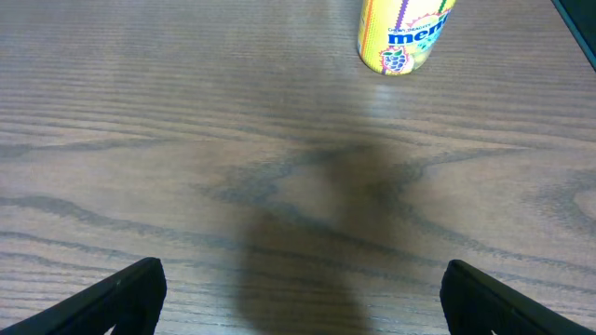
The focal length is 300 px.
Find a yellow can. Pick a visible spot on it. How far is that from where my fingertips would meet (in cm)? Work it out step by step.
Where the fingertips would meet: at (297, 274), depth ≈ 9.5 cm
Yellow can: at (402, 23), depth ≈ 18.6 cm
Ahead = object depth − fingertip depth = 18.6 − 9.5 = 9.1 cm
Right of the fingertips ≈ 6.4 cm
Down from the fingertips ≈ -12.3 cm
Total distance = √(ahead² + right² + down²) = √(9.1² + 6.4² + (-12.3)²) = 16.6 cm
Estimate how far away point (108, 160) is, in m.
0.221
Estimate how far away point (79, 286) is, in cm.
19.2
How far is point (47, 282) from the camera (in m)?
0.193
